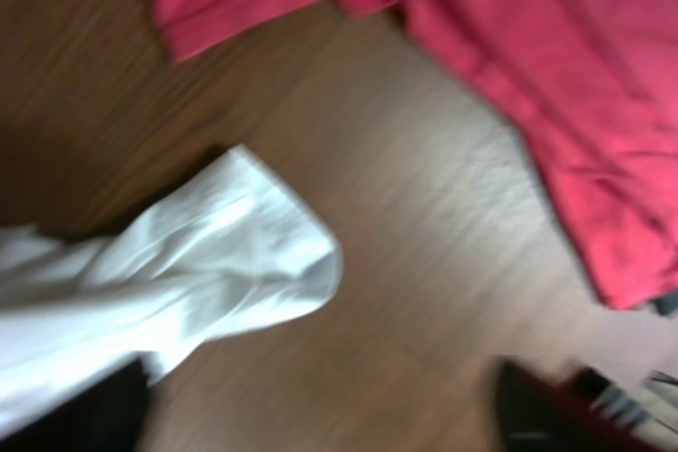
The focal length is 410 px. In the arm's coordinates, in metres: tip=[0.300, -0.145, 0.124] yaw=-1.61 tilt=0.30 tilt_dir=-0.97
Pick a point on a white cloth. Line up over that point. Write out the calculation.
White cloth: at (45, 308)
Where the gripper would land: (267, 232)
Error right in the picture ≈ -0.097 m
Error up in the picture ≈ -0.021 m
Picture right, in the arm's axes = (cos(yaw), sin(yaw)) = (cos(-1.61), sin(-1.61)) = (-0.039, -0.999)
Picture up, in the arm's axes = (-sin(yaw), cos(yaw)) = (0.999, -0.039)
Move = error right × picture right + error up × picture up = -0.097 × (-0.039, -0.999) + (-0.021) × (0.999, -0.039) = (-0.017, 0.098) m
Target = tip + move = (0.300, -0.145) + (-0.017, 0.098) = (0.283, -0.047) m
Distance to move = √((-0.017)² + 0.098²) = 0.099 m
Already lined up (within 0.02 m)? 0.099 ≥ 0.02, so no
